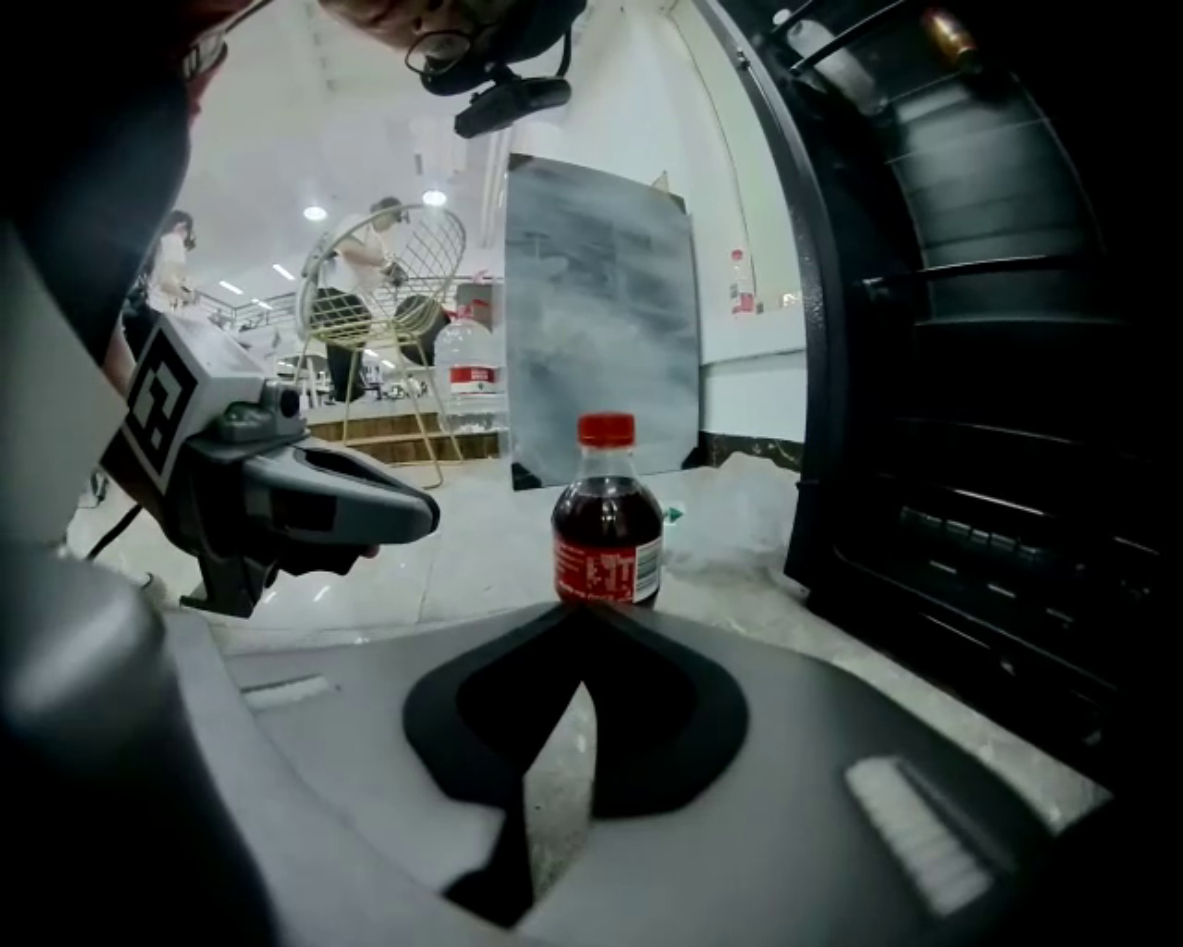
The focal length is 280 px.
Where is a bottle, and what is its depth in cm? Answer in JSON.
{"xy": [607, 524], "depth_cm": 13.0}
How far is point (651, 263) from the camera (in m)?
0.65
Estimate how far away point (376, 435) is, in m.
1.20
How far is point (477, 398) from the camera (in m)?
1.08
